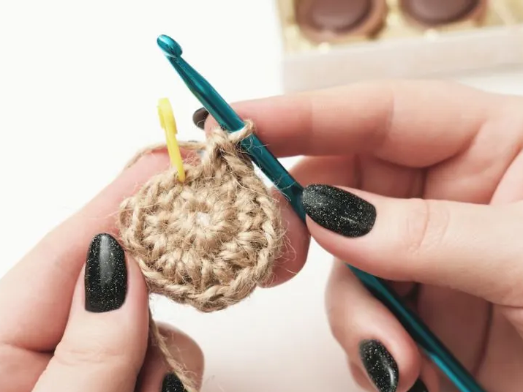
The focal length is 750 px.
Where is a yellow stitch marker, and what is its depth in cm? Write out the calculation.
Location: (170, 135)
Edges: (162, 98), (182, 181)
Size in pixels = √((182 − 162)² + (181 − 98)²) = 85 px
Physical size ≈ 2.1 cm
Depth = focal length × physical size ÷ size in pixels = 750 × 2.1 ÷ 85 = 18.5 cm
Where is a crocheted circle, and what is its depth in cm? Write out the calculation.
Location: (204, 229)
Edges: (172, 300), (246, 132)
Size in pixels = √((246 − 172)² + (300 − 132)²) = 184 px
Physical size ≈ 4.5 cm
Depth = focal length × physical size ÷ size in pixels = 750 × 4.5 ÷ 184 = 18.3 cm
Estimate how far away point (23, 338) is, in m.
0.20
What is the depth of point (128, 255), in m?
0.18
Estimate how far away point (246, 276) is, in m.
0.18
